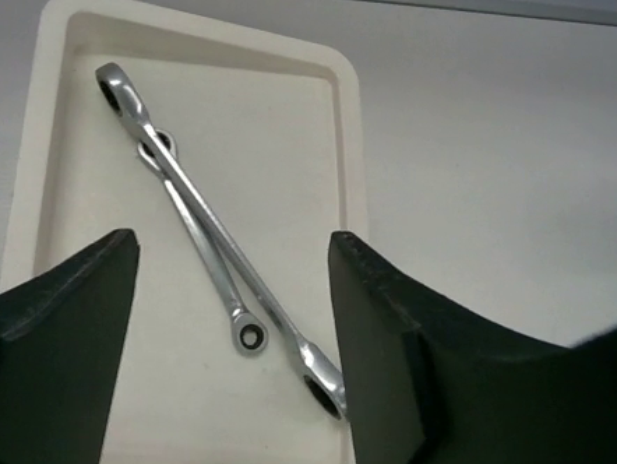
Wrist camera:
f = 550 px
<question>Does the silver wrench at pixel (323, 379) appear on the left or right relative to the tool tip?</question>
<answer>right</answer>
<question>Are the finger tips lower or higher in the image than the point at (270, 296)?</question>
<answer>higher</answer>
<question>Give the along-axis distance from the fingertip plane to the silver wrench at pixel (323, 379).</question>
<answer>~20 millimetres</answer>
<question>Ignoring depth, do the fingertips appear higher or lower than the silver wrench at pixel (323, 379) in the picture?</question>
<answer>higher</answer>
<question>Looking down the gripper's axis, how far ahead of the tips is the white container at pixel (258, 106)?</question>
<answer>~168 millimetres</answer>
